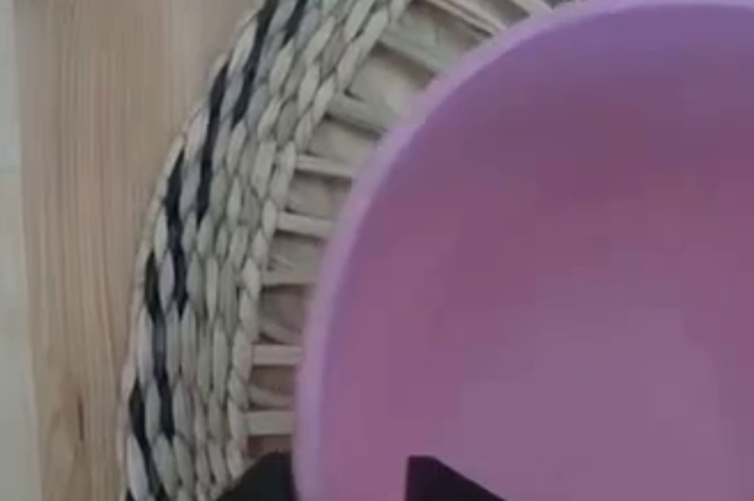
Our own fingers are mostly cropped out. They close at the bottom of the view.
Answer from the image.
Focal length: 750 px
* **vertical error from the gripper axis to the pink bowl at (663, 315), wrist view (inches; count up as positive):** 0.4
* **lateral correction for the pink bowl:** right
* **estimated depth of the pink bowl (inches):** 5.9
